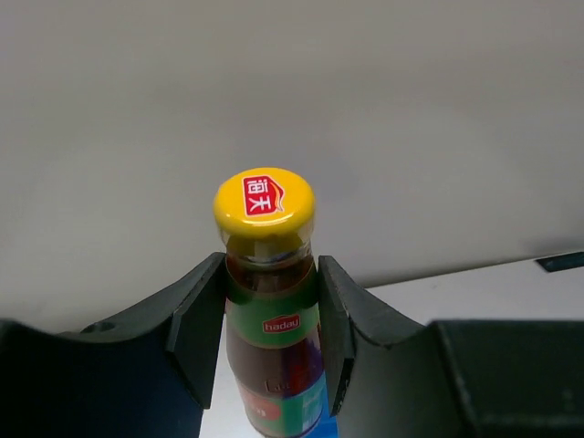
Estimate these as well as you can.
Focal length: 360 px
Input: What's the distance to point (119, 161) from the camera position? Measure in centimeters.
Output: The range from the camera to point (119, 161) is 42 cm.
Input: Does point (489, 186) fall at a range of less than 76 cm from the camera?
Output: yes
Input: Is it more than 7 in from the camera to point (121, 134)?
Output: yes
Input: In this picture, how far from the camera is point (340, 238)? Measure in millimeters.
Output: In this image, the depth of point (340, 238) is roughly 552 mm.
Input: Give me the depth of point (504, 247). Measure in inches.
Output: Point (504, 247) appears at a camera distance of 25 in.
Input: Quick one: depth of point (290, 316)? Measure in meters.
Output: In this image, the depth of point (290, 316) is roughly 0.13 m.
